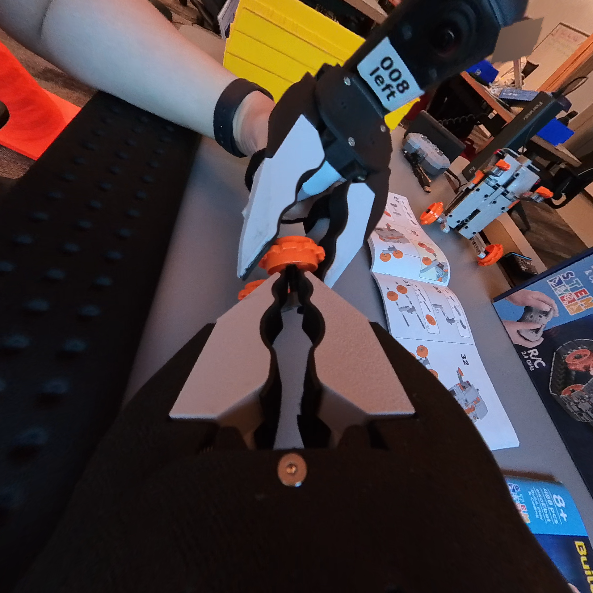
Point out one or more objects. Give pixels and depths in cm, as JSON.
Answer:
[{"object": "thin dark axle stub", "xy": [292, 272], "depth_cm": 13.7}, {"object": "grey counter", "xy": [529, 462], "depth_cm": 23.6}, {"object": "yellow plastic bin", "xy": [282, 41], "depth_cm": 32.7}, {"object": "open white instruction booklet", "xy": [426, 321], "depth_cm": 27.7}]

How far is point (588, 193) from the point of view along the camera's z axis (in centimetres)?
452.6

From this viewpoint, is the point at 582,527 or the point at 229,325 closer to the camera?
the point at 229,325

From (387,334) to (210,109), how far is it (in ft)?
0.869

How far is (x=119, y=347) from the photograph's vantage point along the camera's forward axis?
0.478 feet

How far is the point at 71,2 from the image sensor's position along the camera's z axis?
0.205 meters

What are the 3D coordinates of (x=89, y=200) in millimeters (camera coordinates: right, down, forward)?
(-150, -69, 181)

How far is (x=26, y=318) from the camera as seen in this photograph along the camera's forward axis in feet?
0.431

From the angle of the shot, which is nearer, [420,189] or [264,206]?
[264,206]

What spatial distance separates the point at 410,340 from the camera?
0.255 m

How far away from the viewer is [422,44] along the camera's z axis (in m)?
0.132

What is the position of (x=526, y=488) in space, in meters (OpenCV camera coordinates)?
(0.196, 0.163, 0.212)

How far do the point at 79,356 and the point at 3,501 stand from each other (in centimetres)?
6.0

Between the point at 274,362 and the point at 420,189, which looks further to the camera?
the point at 420,189

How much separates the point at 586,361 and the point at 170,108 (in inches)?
19.41

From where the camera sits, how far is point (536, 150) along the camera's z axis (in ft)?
5.749

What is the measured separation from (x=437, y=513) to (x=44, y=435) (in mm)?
157

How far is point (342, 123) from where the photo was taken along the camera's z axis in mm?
159
